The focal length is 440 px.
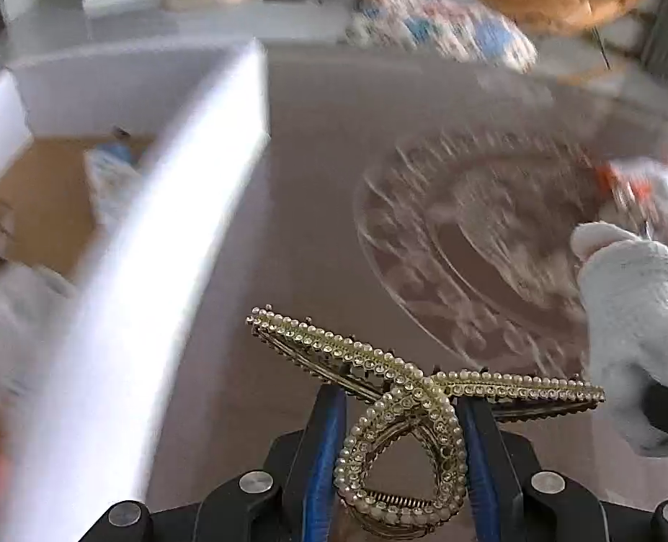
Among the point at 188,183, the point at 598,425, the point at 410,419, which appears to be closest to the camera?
the point at 410,419

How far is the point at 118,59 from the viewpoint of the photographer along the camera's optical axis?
0.34 m

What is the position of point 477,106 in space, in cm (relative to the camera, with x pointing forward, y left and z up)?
(47.2, -16.1, 19.3)

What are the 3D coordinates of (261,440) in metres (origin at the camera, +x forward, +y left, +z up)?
(0.232, 0.042, -0.093)

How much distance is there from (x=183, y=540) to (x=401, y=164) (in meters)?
0.37

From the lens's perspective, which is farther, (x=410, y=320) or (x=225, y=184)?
(x=225, y=184)

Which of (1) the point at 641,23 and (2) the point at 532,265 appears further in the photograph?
(1) the point at 641,23

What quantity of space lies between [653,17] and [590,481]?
2912 mm

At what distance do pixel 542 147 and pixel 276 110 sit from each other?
287 mm

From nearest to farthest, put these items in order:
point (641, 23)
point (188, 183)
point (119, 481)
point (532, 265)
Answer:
1. point (119, 481)
2. point (188, 183)
3. point (532, 265)
4. point (641, 23)

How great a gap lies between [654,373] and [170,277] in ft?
0.86

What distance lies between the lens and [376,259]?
1.040ft

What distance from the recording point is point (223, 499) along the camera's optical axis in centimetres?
7.3

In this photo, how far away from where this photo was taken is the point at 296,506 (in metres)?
0.07

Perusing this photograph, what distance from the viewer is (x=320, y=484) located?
0.08 meters

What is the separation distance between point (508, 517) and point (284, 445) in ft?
0.16

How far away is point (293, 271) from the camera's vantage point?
30.9 cm

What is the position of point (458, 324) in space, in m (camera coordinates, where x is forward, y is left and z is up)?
(0.282, -0.081, -0.036)

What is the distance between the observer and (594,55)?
6.503 feet

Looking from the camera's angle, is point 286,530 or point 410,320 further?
point 410,320

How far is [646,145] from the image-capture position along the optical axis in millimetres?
459

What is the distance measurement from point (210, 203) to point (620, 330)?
27.8 centimetres

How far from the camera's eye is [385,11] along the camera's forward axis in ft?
2.52
